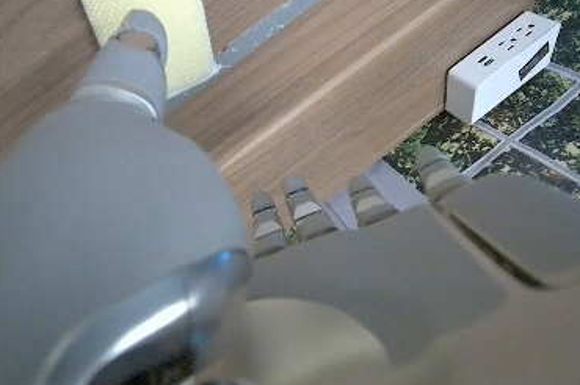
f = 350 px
Edge to edge, the white power strip at (502, 63) spans 7.7 cm.
The z-distance from the camera to the white power strip at (502, 63) is 43.5 cm.
